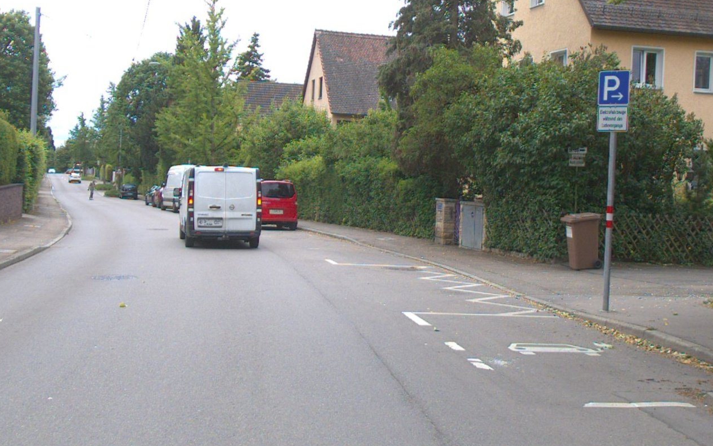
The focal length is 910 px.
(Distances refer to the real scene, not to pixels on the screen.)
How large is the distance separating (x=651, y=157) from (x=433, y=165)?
6.85m

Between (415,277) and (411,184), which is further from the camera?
(411,184)

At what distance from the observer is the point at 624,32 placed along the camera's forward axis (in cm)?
2736

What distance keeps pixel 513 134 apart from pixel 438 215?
232 inches

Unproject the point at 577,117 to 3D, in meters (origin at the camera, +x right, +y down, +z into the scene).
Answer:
(4.48, -2.05, 18.63)

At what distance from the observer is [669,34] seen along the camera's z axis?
27.0 meters

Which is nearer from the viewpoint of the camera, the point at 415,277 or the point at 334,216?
the point at 415,277

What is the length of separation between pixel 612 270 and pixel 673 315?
6790 millimetres

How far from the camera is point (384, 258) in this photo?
21116 mm

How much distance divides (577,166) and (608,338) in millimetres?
9471

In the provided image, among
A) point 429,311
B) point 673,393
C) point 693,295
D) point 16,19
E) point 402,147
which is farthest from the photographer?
point 16,19

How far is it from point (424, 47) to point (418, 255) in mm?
6262

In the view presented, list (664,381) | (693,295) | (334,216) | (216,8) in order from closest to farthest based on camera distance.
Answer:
(664,381) → (693,295) → (334,216) → (216,8)

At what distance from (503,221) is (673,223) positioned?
3844 mm

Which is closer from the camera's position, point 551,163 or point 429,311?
point 429,311

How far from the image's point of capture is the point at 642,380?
790cm

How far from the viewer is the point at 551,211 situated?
1960cm

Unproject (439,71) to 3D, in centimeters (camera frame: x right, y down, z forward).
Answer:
(208, -364, 2286)

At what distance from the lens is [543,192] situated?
19842mm

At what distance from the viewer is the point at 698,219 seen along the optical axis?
20.5 meters

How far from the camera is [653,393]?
7.36 metres

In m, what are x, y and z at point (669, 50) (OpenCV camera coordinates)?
(9.48, -4.99, 27.86)

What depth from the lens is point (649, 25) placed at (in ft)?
87.9
